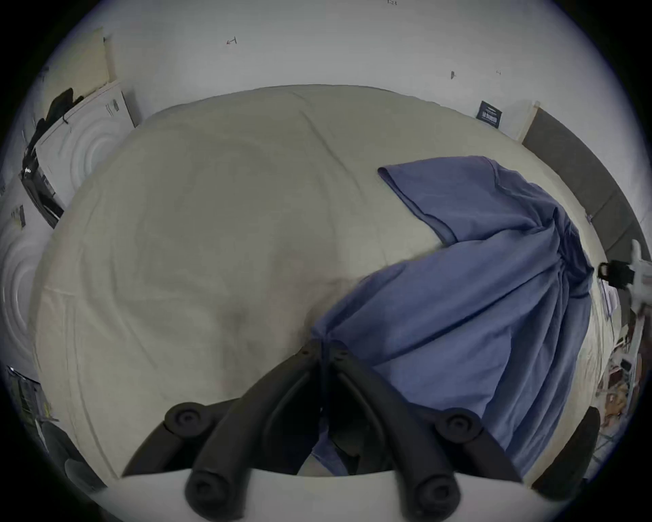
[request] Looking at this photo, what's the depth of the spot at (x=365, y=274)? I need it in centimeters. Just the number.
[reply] 12.5
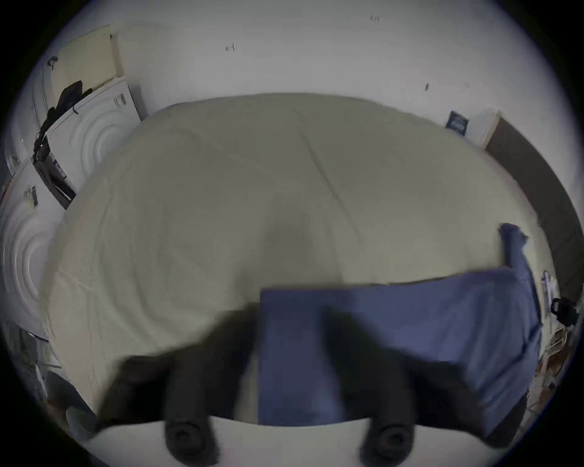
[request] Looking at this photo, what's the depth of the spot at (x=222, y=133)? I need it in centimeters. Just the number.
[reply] 32.2
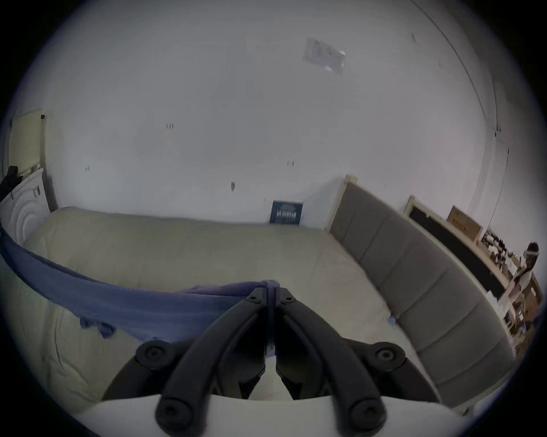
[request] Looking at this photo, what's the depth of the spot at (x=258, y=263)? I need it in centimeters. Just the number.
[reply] 54.8
